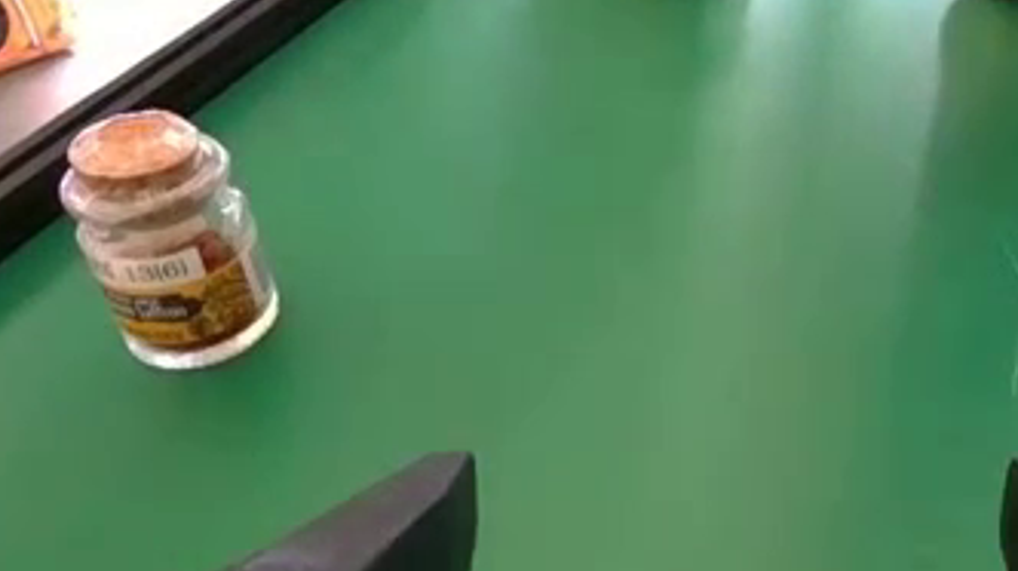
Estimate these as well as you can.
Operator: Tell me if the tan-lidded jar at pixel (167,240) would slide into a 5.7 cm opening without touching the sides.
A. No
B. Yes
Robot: B
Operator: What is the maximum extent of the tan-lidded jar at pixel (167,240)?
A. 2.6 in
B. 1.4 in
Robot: A
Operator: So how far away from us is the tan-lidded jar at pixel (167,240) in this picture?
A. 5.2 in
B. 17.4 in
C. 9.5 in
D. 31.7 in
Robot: C
